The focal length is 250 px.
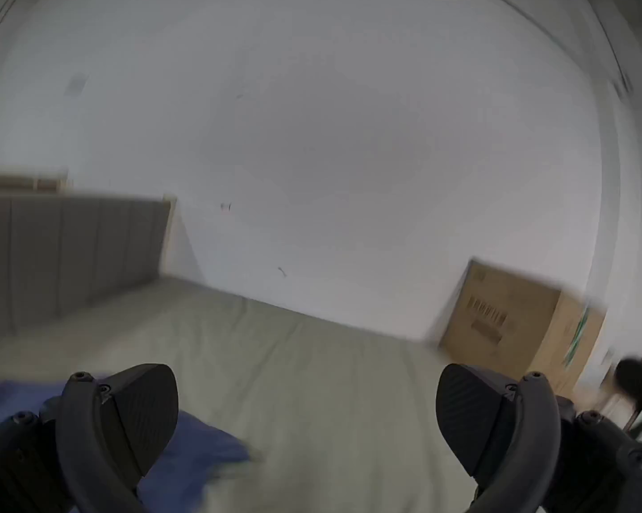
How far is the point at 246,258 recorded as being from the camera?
3.707ft

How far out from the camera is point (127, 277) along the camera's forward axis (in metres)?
0.77

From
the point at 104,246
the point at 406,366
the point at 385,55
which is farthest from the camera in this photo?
the point at 385,55

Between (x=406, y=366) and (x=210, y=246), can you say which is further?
(x=210, y=246)

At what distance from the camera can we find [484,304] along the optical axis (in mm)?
1020

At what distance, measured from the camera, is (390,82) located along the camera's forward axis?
3.414 feet

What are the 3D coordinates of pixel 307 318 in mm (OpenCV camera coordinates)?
(-61, 283, 1136)

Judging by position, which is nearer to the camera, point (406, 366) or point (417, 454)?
point (417, 454)

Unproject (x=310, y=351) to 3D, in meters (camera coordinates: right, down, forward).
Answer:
(-0.035, 0.326, 0.834)

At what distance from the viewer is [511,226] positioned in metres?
1.19

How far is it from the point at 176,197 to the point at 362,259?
0.93 meters

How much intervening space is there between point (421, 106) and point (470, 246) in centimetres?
75.8

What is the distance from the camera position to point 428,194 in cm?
113.9

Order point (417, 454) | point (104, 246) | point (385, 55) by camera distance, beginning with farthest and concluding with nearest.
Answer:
point (385, 55), point (104, 246), point (417, 454)

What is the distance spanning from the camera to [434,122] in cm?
108.3

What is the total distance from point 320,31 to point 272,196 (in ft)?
3.05

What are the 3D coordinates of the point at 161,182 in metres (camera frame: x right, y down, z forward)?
(-0.773, -0.360, 1.041)

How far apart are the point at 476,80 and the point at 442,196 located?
2.505 ft

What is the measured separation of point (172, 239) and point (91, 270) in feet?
1.78

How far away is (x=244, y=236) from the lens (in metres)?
1.12

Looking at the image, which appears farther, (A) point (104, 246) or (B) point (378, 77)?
(B) point (378, 77)

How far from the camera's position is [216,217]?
1.09 metres

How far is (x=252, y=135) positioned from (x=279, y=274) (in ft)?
2.16
